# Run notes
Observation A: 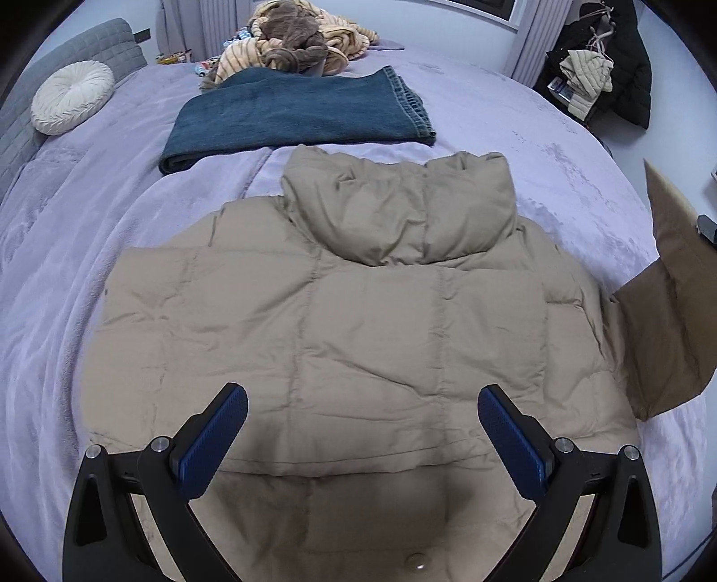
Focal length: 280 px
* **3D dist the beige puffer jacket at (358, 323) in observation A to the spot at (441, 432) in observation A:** 9.6 centimetres
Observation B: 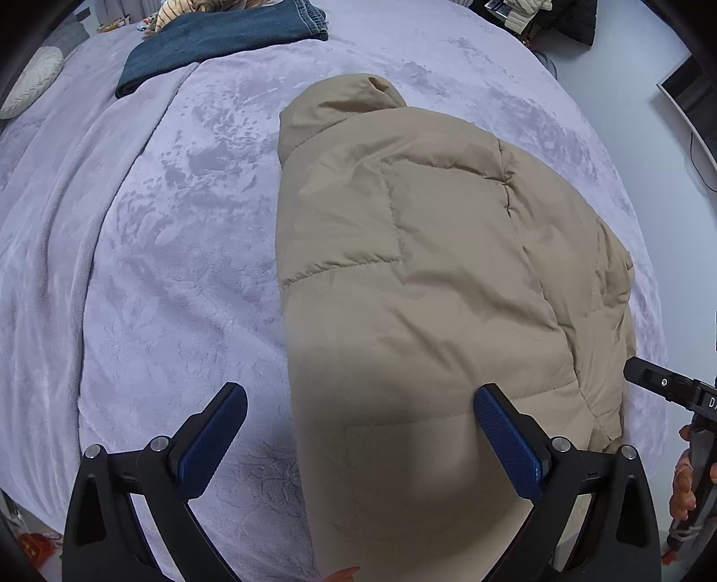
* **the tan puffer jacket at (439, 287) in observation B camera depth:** 11.8 centimetres
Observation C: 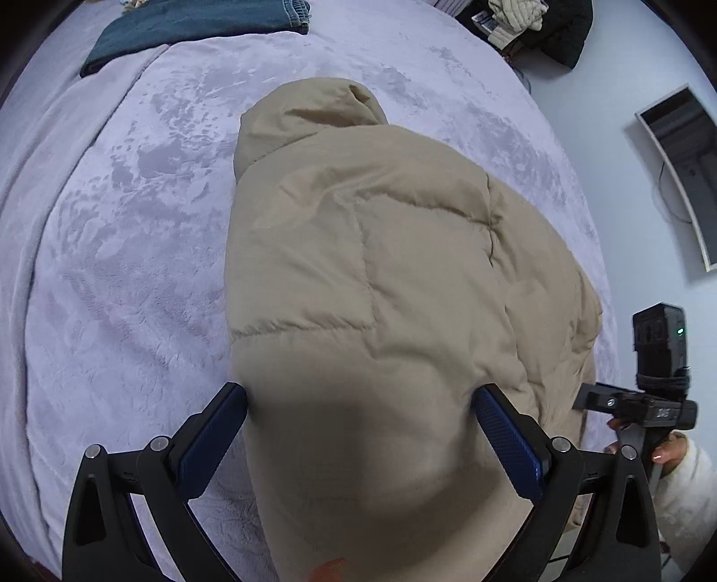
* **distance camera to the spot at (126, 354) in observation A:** 16.0 centimetres
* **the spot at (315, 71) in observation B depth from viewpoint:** 29.9 centimetres
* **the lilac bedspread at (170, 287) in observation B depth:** 20.9 centimetres
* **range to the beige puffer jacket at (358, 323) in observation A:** 19.4 centimetres
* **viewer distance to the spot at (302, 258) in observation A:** 22.2 centimetres
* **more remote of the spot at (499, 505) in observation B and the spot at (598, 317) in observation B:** the spot at (598, 317) in observation B
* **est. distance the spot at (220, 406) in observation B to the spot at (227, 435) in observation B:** 1.2 centimetres
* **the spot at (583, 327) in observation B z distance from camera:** 12.8 centimetres
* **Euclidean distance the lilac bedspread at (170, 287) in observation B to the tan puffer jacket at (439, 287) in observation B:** 22.5 centimetres
